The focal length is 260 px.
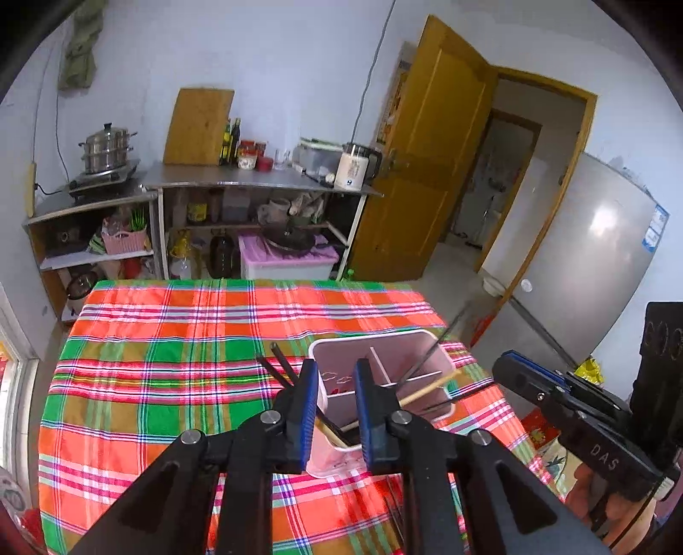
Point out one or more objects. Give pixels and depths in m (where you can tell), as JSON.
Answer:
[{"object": "wooden door", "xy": [426, 170], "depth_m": 1.510}, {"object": "steamer pot", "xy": [106, 147]}, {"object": "pale pink utensil holder", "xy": [420, 342], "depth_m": 0.293}, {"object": "plaid tablecloth", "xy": [170, 363], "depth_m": 0.300}, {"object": "grey fridge", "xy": [597, 265]}]

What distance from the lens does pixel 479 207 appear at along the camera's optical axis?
11.061 feet

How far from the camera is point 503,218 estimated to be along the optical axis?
247.1 centimetres

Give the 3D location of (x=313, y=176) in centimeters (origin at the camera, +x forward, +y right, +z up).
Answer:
(131.1, -13.4, 66.0)

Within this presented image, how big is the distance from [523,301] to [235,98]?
1777 millimetres

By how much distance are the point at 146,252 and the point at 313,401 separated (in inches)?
47.92

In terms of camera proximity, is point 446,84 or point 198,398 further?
point 446,84

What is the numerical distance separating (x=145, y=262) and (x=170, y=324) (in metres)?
1.034

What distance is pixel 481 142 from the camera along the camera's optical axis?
2.555 meters

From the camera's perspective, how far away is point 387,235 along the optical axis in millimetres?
1727

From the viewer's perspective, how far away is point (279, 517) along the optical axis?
0.659ft

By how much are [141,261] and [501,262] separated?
10.760 ft

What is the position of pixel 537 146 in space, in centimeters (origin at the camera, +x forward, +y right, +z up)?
(184.1, 213.4, 162.9)

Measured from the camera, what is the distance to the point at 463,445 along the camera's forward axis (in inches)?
2.56

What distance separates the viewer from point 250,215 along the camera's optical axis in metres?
1.446

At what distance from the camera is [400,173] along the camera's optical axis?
4.719ft

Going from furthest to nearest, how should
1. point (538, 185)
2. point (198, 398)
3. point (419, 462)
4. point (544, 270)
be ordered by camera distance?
point (538, 185) → point (544, 270) → point (198, 398) → point (419, 462)

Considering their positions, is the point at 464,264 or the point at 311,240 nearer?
the point at 311,240
